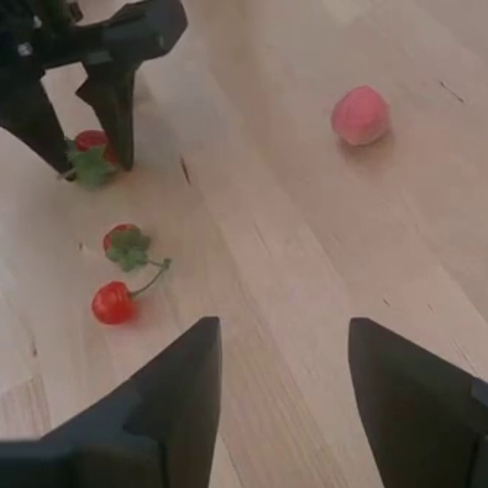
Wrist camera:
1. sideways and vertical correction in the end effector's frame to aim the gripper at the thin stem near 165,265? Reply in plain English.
Go 6.6 centimeters to the left and 4.9 centimeters down.
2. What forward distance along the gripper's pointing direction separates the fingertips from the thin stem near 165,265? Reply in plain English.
Looks like 18.3 centimeters.
